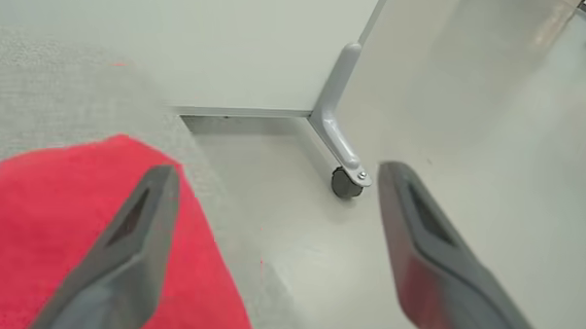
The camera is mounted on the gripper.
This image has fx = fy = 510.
I need to know which is nearer the camera, the point at (190,62) or the point at (24,302). Tell me briefly.
Answer: The point at (24,302).
Camera-to-point at (110,120) range (centimeters)? Tell me briefly.
Answer: Maybe 34.1 cm.
Depth of the point at (112,256) from the viewer (centimeters)? Tell me briefly.
Answer: The camera is 8.3 cm from the point at (112,256).
Work out how far the point at (138,212) is from the point at (24,302). Report lengths in centimeters. Tell me briefly.
Answer: 9.5 cm
Could you estimate how far the point at (138,212) is from the camera (centimeters)? Tell me briefly.
Answer: The depth is 9.4 cm.
Estimate the distance from the camera to the point at (14,254). Report lengths in centimeters. Tell me briefly.
Answer: The depth is 17.0 cm.
Measure the point at (14,254) to the point at (112,256), straight line. Report lengths in centimeters. Tell me briefly.
Answer: It's about 11.0 cm.
How much is the distance from the point at (253,8) to the point at (110,120) (centimeters)? Tell me briefly.
Answer: About 55.0 cm, straight-line.
